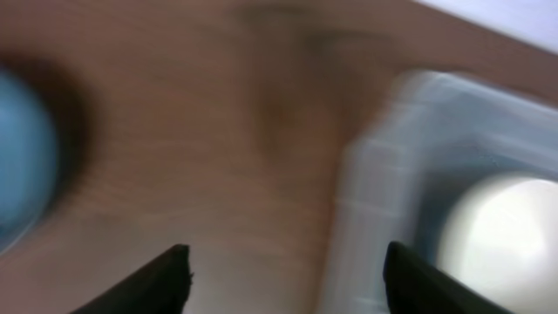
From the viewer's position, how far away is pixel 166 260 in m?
0.082

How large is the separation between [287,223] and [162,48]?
0.228m

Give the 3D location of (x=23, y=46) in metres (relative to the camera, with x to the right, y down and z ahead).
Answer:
(-0.261, -0.112, 0.285)

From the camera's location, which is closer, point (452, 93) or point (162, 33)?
point (162, 33)

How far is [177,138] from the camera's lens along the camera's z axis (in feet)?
0.953

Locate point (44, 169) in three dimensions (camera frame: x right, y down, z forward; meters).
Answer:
(-0.229, 0.012, 0.270)

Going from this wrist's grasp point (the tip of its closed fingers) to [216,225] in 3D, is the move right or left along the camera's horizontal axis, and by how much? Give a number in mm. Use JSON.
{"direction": "left", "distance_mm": 64}

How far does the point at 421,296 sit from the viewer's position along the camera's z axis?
6.1 cm

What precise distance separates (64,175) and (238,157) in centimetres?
16.8

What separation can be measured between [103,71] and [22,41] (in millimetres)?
84

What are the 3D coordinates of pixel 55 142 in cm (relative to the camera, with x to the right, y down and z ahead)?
(-22.2, -1.5, 27.6)

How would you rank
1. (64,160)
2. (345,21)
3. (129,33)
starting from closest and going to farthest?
(64,160) < (129,33) < (345,21)

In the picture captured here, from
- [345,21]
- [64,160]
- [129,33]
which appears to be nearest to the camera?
[64,160]

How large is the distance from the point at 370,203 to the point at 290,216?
8.8cm

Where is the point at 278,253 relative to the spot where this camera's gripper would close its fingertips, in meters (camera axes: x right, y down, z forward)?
(-0.002, 0.064, 0.192)

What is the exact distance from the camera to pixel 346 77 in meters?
0.322

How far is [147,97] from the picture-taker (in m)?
0.293

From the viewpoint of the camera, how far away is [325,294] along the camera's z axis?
287 mm

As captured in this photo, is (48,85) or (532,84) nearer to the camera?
(48,85)

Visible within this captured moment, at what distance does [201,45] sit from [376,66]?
0.199 metres

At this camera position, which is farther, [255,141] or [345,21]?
[345,21]

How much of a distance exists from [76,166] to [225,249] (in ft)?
0.550

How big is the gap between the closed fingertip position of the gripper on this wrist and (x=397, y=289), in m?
0.039

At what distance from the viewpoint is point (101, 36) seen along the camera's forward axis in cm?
29.6

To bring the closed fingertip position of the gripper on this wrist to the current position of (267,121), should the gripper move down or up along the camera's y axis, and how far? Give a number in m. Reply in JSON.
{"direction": "up", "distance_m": 0.072}

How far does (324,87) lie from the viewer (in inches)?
12.50

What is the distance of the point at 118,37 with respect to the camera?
0.298m
